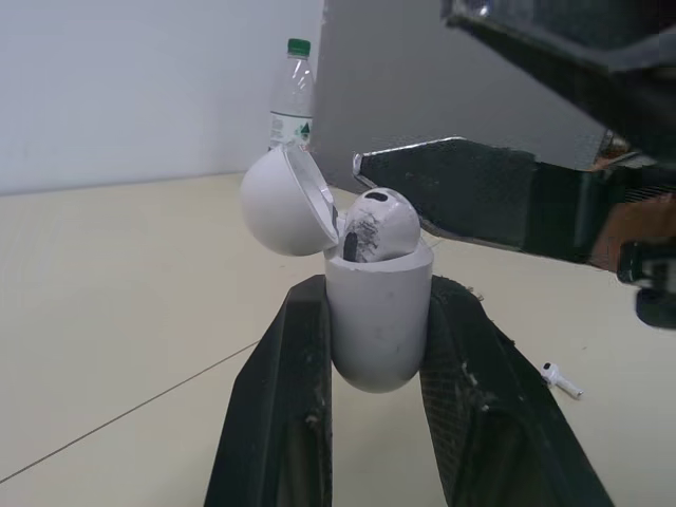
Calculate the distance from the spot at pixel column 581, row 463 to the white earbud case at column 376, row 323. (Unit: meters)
I'd say 0.035 meters.
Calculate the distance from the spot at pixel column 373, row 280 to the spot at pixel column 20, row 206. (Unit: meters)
I'd say 0.543 meters.
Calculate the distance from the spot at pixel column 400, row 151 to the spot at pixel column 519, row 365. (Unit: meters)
I'd say 0.064 meters.
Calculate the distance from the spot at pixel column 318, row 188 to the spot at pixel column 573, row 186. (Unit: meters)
I'd say 0.074 meters.
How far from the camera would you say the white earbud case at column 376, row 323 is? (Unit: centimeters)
Somewhere near 7.3 centimeters.
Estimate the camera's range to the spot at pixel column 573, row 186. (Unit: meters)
Approximately 0.110 meters.
